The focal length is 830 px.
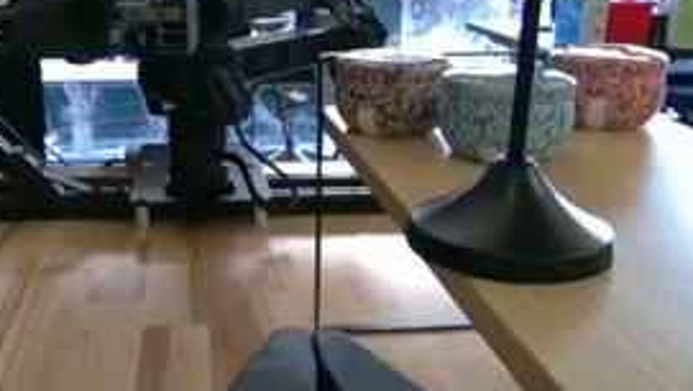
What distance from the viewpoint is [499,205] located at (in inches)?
10.82

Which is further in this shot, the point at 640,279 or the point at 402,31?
the point at 402,31

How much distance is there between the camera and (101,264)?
0.640 metres

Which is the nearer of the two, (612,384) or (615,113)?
(612,384)

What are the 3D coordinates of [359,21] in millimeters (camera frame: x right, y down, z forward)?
(11, -186, 901)

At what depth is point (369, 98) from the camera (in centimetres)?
43.7

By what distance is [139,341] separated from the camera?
524 mm

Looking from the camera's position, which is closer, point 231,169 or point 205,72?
point 205,72

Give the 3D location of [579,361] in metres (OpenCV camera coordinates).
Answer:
(0.058, 0.042, 0.216)

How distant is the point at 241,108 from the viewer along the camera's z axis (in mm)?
743

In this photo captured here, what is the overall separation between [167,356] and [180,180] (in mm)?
272

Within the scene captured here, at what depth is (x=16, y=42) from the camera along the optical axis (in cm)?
54.7

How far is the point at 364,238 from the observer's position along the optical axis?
0.720 m

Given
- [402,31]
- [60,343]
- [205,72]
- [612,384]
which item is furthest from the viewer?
[402,31]

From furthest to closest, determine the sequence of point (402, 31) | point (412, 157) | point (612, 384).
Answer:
point (402, 31)
point (412, 157)
point (612, 384)

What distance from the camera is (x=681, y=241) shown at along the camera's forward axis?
11.96 inches

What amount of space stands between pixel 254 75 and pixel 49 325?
1.191ft

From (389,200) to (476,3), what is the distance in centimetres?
363.1

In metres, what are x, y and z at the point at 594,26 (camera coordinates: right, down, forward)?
(0.674, -0.465, 2.393)

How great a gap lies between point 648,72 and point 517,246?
24.1 cm

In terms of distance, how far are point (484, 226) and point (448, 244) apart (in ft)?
0.041

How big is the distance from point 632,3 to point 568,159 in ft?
7.039

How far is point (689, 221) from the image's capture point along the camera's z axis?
32.6cm
